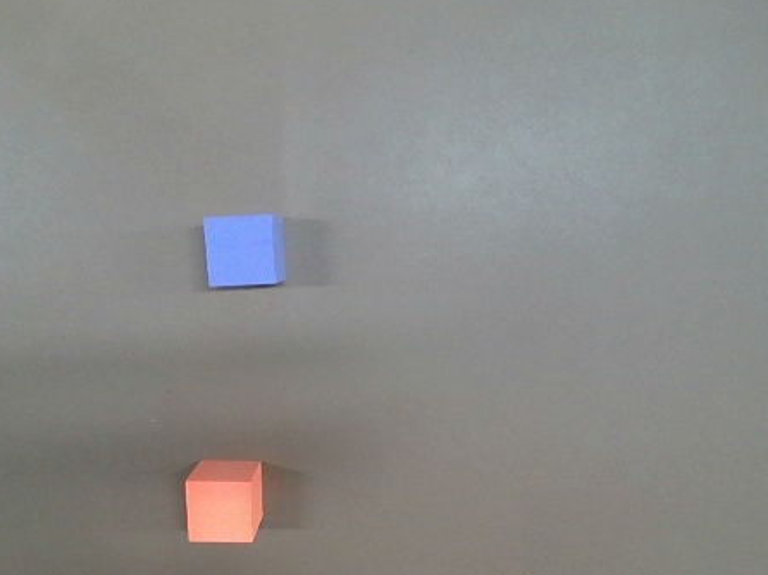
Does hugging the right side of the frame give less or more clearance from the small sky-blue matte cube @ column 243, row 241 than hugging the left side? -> more
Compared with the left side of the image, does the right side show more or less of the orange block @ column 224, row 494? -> less
